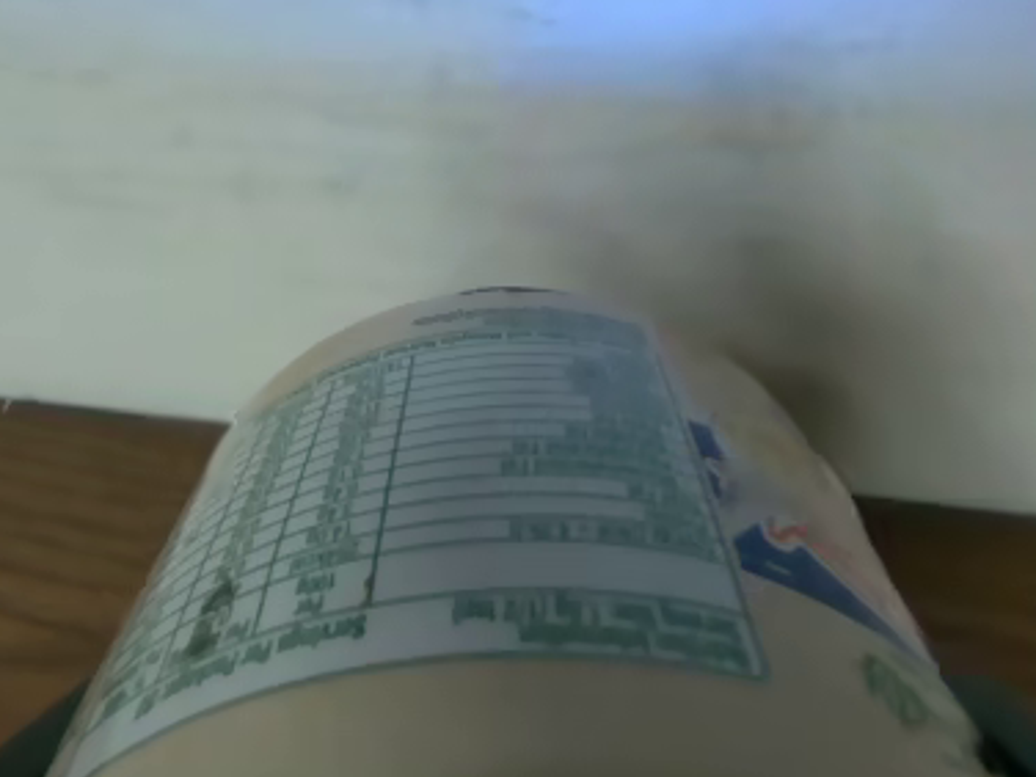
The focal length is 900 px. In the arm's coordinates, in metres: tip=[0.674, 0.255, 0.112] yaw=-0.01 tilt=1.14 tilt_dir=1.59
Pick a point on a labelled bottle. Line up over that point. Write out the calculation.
Labelled bottle: at (500, 544)
Going straight down, the gripper lands at: (488, 702)
Gap right in the picture ≈ 0.004 m
Gap up in the picture ≈ -0.003 m
Picture right, in the arm's axes = (cos(yaw), sin(yaw)) = (cos(-0.01), sin(-0.01)) = (1.000, -0.010)
Picture up, in the arm's axes = (-sin(yaw), cos(yaw)) = (0.010, 1.000)
Move = gap right × picture right + gap up × picture up = 0.004 × (1.000, -0.010) + (-0.003) × (0.010, 1.000) = (0.004, -0.003) m
Goal = tip + move = (0.674, 0.255) + (0.004, -0.003) = (0.678, 0.252) m
Distance to move = √(0.004² + (-0.003)²) = 0.005 m
Already lined up (within 0.02 m)? 0.005 < 0.02, so yes
